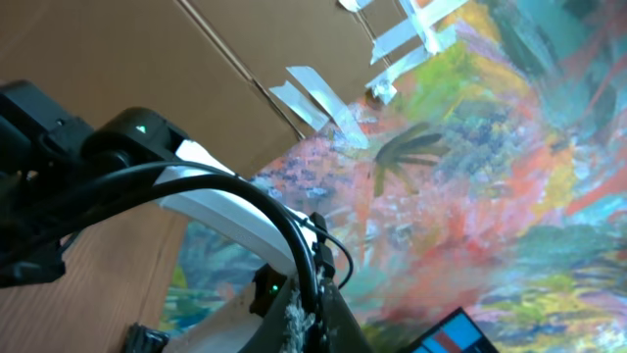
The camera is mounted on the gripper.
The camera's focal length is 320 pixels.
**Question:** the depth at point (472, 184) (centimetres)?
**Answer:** Point (472, 184) sits about 101.4 cm away.

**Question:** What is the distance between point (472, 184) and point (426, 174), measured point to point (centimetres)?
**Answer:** Just about 15.6 cm.

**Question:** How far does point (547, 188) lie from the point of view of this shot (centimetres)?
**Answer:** Estimated at 101.4 cm.

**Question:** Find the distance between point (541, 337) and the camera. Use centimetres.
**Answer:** Somewhere near 120.2 cm.

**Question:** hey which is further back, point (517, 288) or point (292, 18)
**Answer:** Point (517, 288) is more distant.

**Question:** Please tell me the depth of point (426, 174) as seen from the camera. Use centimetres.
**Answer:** Looks like 100.5 cm.

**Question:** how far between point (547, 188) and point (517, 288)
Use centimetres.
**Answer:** My estimate is 38.8 cm.

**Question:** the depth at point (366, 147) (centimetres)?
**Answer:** I'd estimate 97.3 cm.

